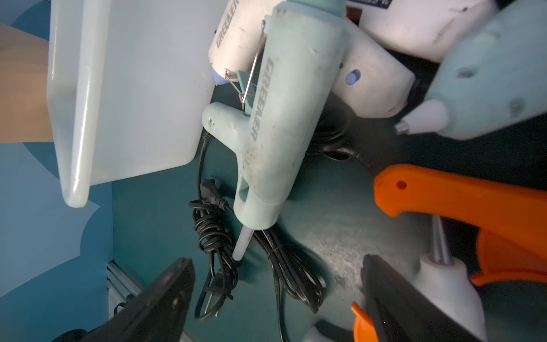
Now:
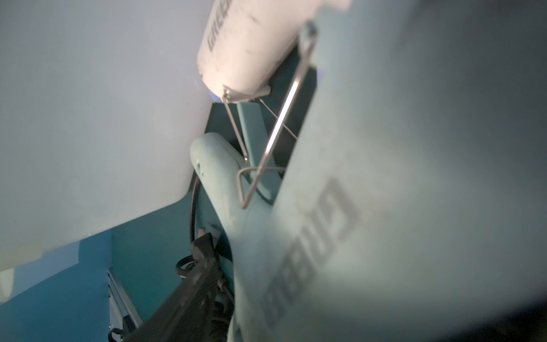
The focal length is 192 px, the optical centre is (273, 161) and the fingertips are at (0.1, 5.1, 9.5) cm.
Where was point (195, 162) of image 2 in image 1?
[206, 120]
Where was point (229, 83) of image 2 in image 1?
[229, 66]
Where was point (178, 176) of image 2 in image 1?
[189, 139]
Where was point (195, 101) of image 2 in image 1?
[203, 84]
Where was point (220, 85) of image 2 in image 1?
[223, 68]
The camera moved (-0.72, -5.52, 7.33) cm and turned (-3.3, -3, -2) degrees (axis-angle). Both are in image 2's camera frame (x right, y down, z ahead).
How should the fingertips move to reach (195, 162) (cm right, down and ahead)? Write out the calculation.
In image 1: (206, 120)
Lens distortion: small
Corrected for the turn = (206, 120) rotated by (3.3, 3, 2) degrees = (218, 107)
Shift in y = 107 - 162 = -55 px
Pixels from centre = 107 - 161 = -54 px
Depth = (focal length · move down - pixels from centre · move ahead) / shift = (192 · (-5.52) - (-54) · 7.33) / (-55) = (-1059.84 - (-395.82)) / (-55) = -664.02 / (-55) = 12.1 cm
Right of the camera = (x - centre x) · depth / focal length = (195 - 273) · 12.1 / 192 = -4.9 cm
Down from the camera = (y - centre y) · depth / focal length = (162 - 161) · 12.1 / 192 = 0.1 cm
From the fingertips = (right, down, depth) - fingertips = (-4.9, 0.1, 12.1) - (0.1, 5.1, 9.5) = (-5.0, -5.0, 2.6) cm
Would closing now pinch that exact spot? no
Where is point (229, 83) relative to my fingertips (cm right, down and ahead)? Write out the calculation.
In image 1: (229, 66)
Lens distortion: small, but non-square pixels can throw off triangulation
Depth ≈ 10.3 cm
Right of the camera ≈ -2.4 cm
Down from the camera ≈ -3.9 cm
From the fingertips = (right, down, depth) - fingertips = (-2.4, -3.9, 10.3) - (0.1, 5.1, 9.5) = (-2.5, -9.0, 0.8) cm
Would closing now pinch that exact spot? no
